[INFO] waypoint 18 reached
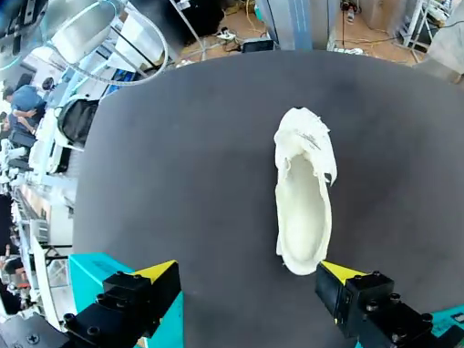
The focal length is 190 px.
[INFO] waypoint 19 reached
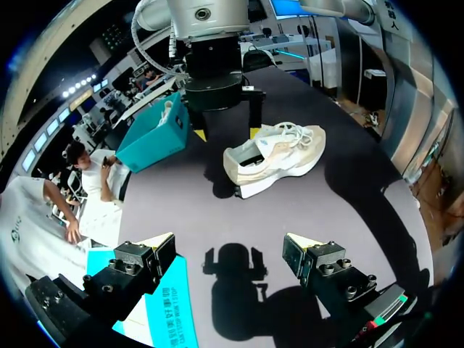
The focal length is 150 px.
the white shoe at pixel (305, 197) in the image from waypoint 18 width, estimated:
3 in
